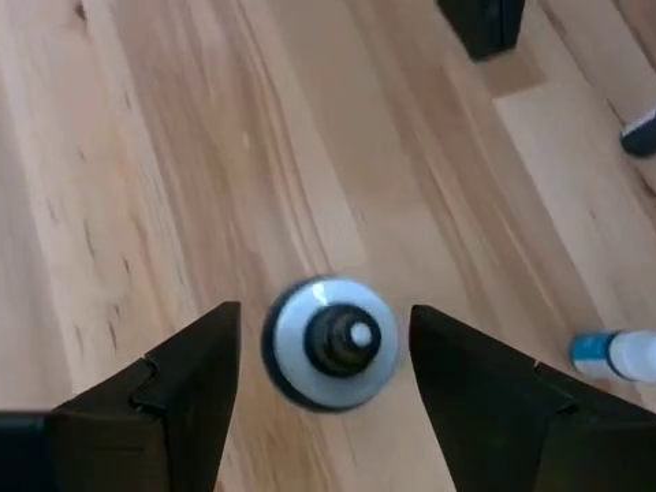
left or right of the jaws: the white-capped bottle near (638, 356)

I'm going with right.

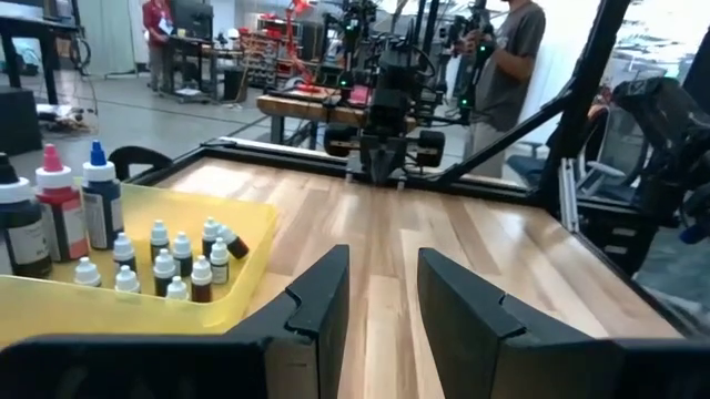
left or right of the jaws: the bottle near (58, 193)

I'm going with left.

